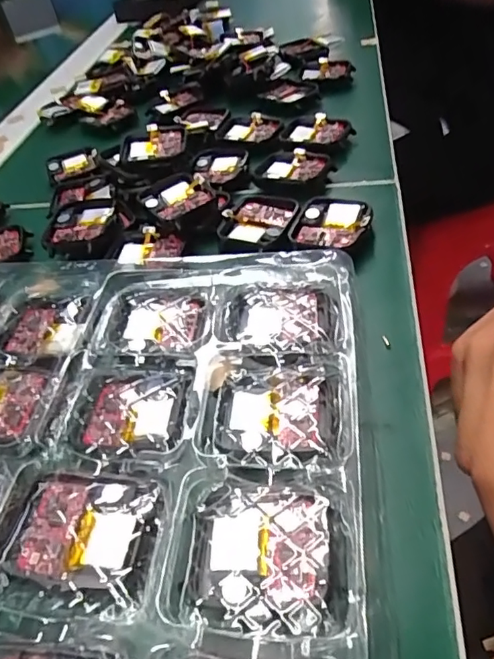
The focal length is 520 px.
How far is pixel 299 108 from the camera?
386mm

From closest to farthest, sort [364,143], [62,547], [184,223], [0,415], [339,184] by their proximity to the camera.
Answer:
[62,547] < [0,415] < [184,223] < [339,184] < [364,143]

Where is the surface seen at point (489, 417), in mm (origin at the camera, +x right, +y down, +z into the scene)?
(87, 31, 186)

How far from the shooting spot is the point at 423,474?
0.583 feet

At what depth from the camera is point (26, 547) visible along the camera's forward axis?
6.52 inches

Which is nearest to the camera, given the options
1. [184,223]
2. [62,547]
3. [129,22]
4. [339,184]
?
[62,547]

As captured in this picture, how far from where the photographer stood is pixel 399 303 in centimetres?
23.5

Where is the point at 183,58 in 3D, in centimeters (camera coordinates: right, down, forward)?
(-5.6, -23.8, 45.8)

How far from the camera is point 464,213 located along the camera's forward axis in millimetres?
792

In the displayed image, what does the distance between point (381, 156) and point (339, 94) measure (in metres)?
0.106

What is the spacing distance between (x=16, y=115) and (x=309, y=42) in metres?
0.270

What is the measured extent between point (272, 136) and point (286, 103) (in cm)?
5.4

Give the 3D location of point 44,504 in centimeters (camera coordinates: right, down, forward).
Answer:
(-6.8, 5.8, 17.4)

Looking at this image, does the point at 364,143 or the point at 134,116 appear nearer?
the point at 364,143

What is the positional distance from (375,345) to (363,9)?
1.721 ft

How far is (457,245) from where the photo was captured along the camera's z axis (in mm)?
811

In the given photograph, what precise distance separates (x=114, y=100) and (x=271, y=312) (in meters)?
0.299

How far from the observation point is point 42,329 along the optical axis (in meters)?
0.244

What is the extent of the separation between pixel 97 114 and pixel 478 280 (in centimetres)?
102.9

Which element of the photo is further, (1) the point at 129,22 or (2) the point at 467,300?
(2) the point at 467,300

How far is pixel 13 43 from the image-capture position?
1433 millimetres

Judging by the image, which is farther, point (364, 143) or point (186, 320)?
point (364, 143)

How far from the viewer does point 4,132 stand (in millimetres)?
448
